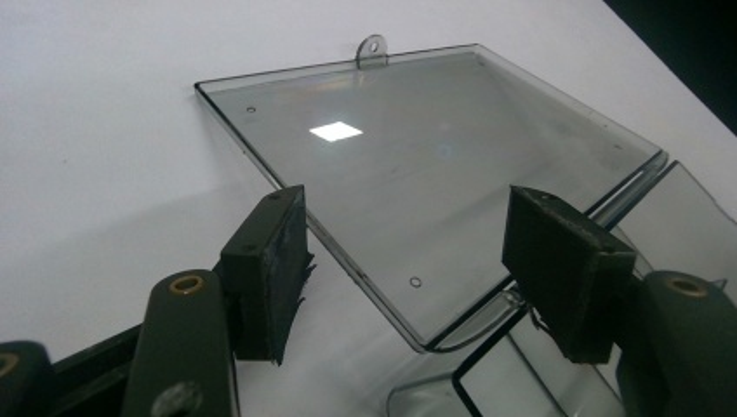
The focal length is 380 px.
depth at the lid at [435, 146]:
184 mm
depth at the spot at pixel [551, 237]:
72 mm
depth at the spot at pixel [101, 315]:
99 mm
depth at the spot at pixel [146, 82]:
139 mm
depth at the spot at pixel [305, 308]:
121 mm
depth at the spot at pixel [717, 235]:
181 mm
